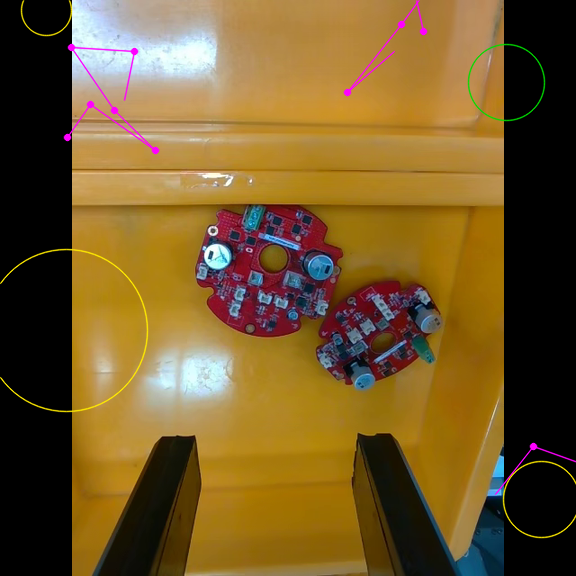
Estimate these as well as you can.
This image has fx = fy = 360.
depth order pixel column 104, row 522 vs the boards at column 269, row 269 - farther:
Pixel column 104, row 522.
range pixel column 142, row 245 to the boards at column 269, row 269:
8.4cm.
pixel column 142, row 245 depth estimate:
22.9cm.
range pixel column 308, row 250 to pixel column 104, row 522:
28.4cm.
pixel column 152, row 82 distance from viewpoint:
19.3cm.
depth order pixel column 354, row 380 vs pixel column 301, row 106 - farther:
Pixel column 354, row 380.
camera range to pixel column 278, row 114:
20.4cm.
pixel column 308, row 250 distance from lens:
23.3cm.
